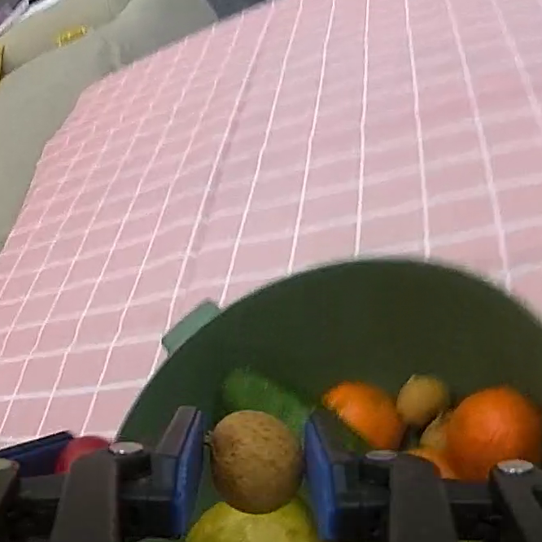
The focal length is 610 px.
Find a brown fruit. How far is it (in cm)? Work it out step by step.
Position in the image: (257, 461)
Endpoints: (253, 410), (261, 513)
Size in pixels = √((261 - 253)² + (513 - 410)²) = 103 px
True size ≈ 2.3 cm
Distance = focal length × true size / size in pixels = 610 × 2.3 / 103 = 13.6 cm
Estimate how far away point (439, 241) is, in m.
0.366
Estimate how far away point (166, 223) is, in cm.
51.7
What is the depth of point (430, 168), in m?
0.416
